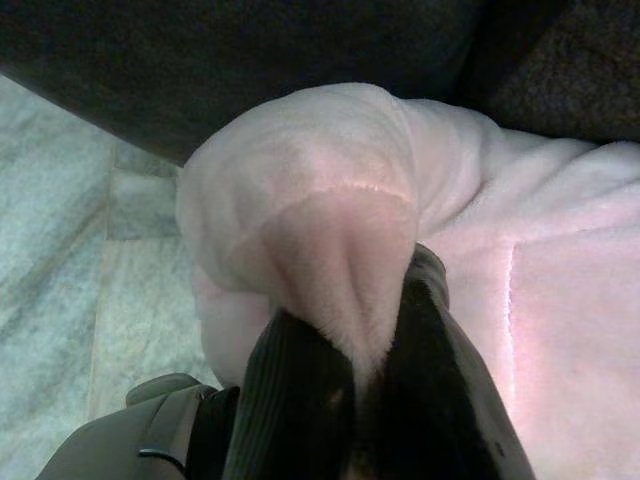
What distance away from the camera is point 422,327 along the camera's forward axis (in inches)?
2.35

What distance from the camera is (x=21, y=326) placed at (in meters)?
0.463

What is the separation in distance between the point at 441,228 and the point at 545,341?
1.55 inches

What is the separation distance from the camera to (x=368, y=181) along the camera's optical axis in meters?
0.058

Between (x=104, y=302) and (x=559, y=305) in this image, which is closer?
(x=559, y=305)

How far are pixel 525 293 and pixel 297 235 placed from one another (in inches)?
3.09

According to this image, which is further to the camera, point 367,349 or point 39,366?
point 39,366

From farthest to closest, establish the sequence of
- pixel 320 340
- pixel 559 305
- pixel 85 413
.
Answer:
pixel 85 413
pixel 559 305
pixel 320 340

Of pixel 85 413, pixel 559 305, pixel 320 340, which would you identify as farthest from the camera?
pixel 85 413

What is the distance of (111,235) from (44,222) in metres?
0.085

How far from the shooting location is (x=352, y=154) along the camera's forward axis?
0.060m

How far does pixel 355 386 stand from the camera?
58mm

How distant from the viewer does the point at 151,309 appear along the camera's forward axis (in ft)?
1.505

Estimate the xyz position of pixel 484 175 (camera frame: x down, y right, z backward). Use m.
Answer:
(-0.020, 0.052, -0.131)

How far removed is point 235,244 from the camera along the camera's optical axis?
6.4 cm

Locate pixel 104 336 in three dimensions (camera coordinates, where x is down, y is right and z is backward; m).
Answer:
(0.113, -0.249, -0.458)

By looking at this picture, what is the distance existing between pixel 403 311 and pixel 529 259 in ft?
0.228

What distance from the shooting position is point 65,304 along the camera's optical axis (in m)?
0.467

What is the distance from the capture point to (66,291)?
47.0cm

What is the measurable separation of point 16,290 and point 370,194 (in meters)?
0.557

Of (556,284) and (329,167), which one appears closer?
(329,167)

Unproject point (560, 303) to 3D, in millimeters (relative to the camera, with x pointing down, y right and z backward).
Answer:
(17, 62, -107)

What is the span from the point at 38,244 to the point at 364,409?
0.546 m
